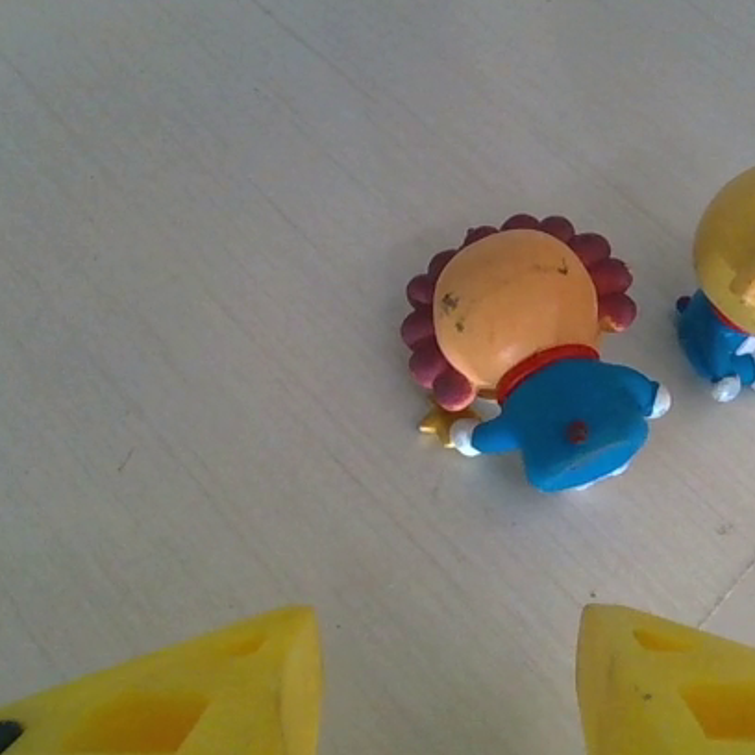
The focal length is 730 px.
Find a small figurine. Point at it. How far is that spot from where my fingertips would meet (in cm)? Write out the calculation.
Where the fingertips would meet: pixel (449, 643), depth: about 9.4 cm
Small figurine: pixel (513, 308), depth: about 11.2 cm
Ahead = object depth - fingertip depth = 11.2 - 9.4 = 1.8 cm
Right of the fingertips: about 1.0 cm
Down from the fingertips: about -4.5 cm
Straight-line distance = sqrt(ahead^2 + right^2 + down^2) = sqrt(1.8^2 + 1.0^2 + (-4.5)^2) = 4.9 cm
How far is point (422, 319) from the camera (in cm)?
12.2
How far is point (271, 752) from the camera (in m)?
0.07
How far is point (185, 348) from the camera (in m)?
0.13
